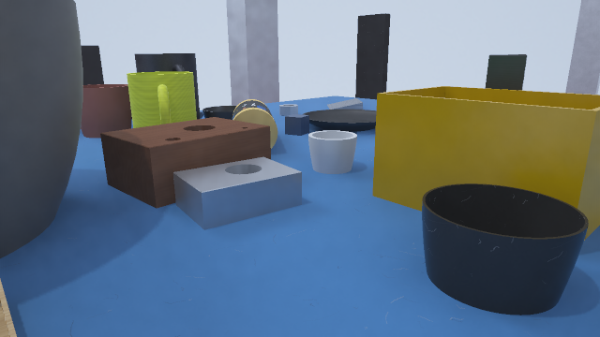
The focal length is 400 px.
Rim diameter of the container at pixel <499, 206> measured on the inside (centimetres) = 6.6
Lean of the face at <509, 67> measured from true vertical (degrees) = 0
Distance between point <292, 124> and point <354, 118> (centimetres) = 14.7
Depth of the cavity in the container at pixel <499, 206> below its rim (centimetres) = 3.0
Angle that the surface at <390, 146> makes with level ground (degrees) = 90
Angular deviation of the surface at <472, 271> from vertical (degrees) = 8
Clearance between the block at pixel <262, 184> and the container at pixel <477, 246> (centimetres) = 10.2
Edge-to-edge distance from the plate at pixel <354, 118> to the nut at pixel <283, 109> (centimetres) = 7.3
